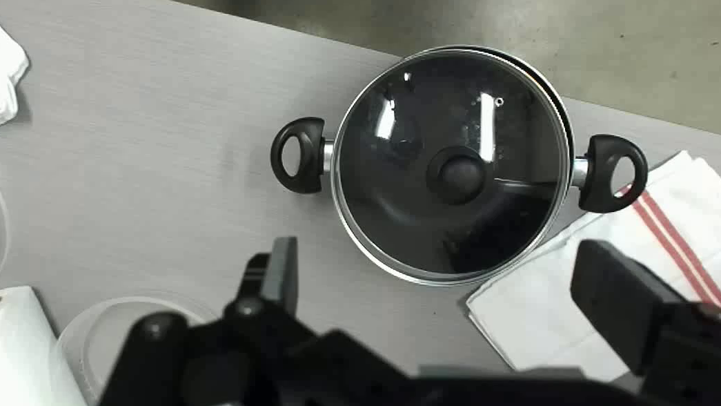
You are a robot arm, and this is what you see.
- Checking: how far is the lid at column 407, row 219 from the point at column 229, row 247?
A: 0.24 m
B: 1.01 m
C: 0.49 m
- A
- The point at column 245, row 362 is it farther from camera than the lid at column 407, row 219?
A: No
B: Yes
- A
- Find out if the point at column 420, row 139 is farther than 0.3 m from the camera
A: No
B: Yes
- B
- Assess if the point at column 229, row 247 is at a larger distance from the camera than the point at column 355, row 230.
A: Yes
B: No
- A
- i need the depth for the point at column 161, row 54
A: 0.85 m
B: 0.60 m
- B
